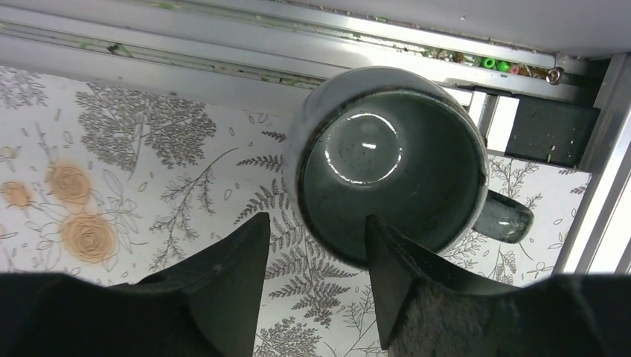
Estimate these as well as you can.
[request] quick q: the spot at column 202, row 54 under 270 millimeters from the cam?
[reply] yes
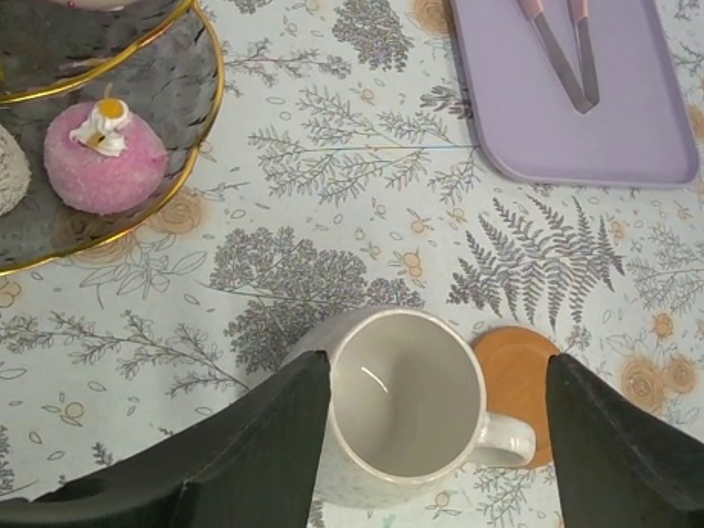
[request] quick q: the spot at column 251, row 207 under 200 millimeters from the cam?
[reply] no
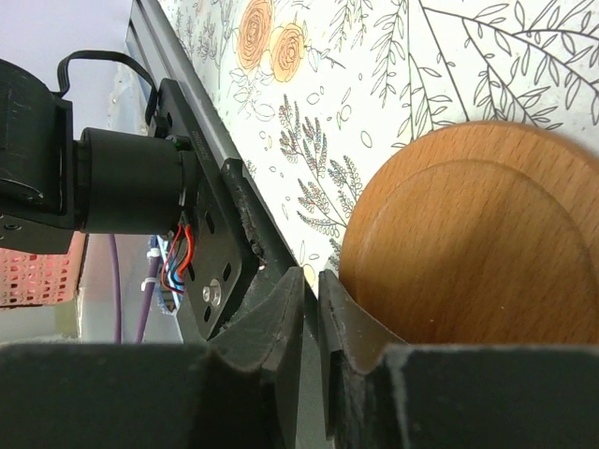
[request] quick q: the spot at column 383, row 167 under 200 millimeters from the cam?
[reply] yes
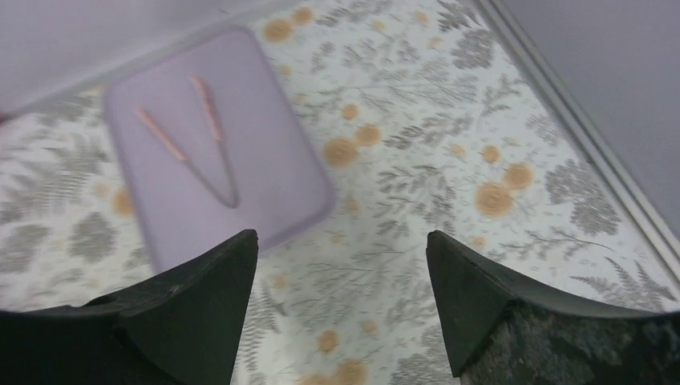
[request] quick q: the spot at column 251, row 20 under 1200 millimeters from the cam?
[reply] yes
